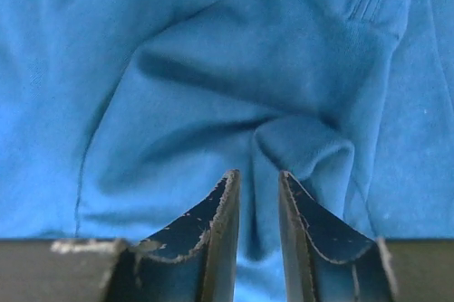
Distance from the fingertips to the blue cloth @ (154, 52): 7.0 cm.
